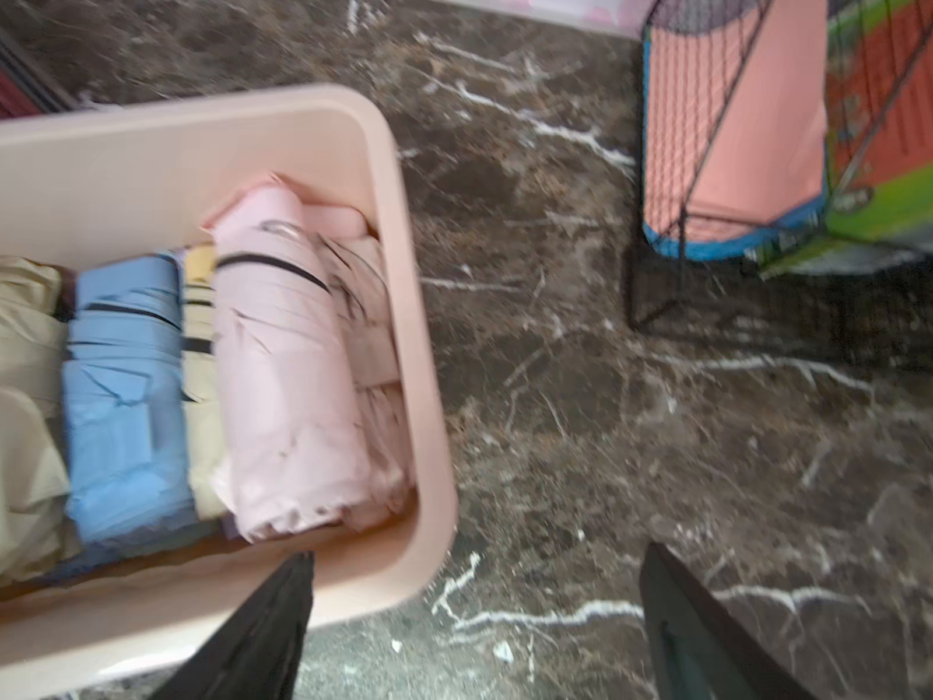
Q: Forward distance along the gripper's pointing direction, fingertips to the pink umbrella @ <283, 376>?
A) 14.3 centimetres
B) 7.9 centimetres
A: B
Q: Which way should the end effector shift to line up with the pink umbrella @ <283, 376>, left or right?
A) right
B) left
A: B
